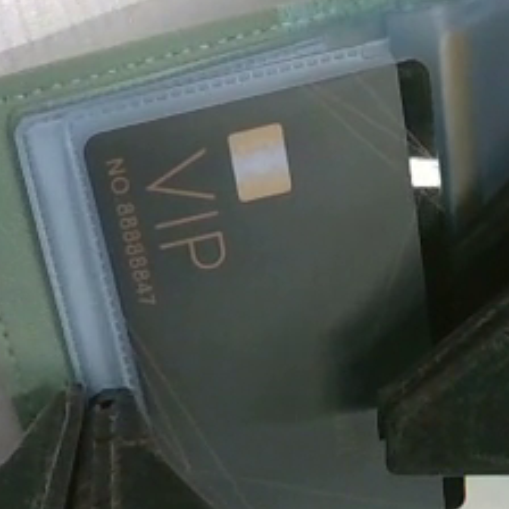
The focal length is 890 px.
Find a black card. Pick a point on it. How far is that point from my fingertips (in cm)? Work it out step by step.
Where the fingertips would meet: at (95, 409), depth ~ 14.9 cm
Black card: at (266, 223), depth ~ 14.5 cm
Ahead = object depth - fingertip depth = 14.5 - 14.9 = -0.4 cm
Right of the fingertips ~ 2.8 cm
Down from the fingertips ~ -3.1 cm
Distance = sqrt(ahead**2 + right**2 + down**2) = sqrt((-0.4)**2 + 2.8**2 + (-3.1)**2) = 4.2 cm
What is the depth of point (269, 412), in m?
0.155
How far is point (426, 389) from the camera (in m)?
0.133
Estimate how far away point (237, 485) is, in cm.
15.9
